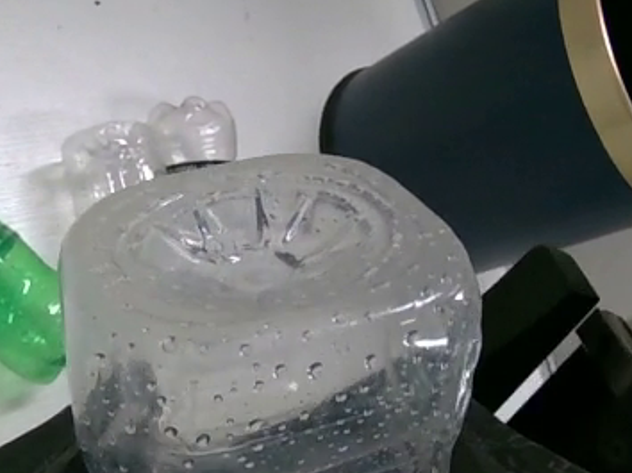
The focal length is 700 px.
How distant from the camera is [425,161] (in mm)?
569

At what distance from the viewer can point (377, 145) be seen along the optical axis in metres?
0.602

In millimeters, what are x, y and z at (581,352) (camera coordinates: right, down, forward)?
(63, 28, 163)

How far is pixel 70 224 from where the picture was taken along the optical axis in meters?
0.465

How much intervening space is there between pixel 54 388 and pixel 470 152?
1.120 ft

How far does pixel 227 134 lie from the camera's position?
1.631 feet

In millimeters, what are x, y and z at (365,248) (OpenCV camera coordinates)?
(8, 2, 112)

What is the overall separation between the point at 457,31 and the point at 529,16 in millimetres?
73

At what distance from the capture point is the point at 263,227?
11.7cm

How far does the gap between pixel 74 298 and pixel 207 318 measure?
21 millimetres

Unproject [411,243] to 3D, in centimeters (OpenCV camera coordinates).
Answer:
(1.5, 0.1, 11.3)

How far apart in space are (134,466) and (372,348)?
0.039 metres

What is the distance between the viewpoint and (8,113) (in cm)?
46.0

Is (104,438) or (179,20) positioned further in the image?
(179,20)

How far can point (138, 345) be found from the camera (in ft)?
0.307

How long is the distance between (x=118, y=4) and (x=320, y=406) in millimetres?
506

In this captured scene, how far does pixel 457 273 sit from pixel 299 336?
2.8 centimetres

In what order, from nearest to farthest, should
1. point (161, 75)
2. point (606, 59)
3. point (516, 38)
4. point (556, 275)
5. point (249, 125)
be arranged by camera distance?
point (556, 275), point (606, 59), point (516, 38), point (161, 75), point (249, 125)

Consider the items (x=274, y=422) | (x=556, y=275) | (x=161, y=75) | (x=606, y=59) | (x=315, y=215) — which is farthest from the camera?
(x=161, y=75)

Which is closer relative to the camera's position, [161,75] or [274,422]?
[274,422]

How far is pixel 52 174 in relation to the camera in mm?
468

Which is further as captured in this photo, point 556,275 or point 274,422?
point 556,275

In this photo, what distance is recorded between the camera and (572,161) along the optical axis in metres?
0.494
